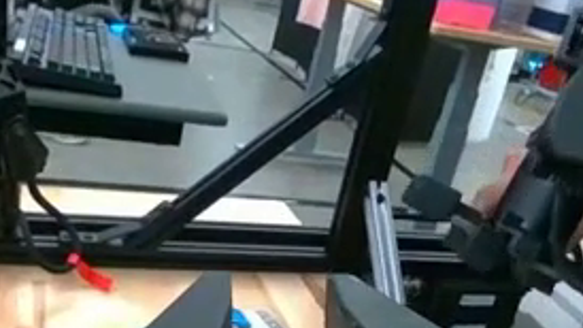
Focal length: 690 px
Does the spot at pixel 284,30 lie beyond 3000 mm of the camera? Yes
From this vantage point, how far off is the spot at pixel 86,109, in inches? I'd estimate 35.6 in.
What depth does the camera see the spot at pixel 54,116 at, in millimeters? It's about 893 mm away.
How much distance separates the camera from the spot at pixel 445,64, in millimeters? Its depth is about 2958 mm.
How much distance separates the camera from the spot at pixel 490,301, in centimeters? Close to 80.7 cm.
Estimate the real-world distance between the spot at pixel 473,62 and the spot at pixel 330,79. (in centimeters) It comes to 203.5 cm.
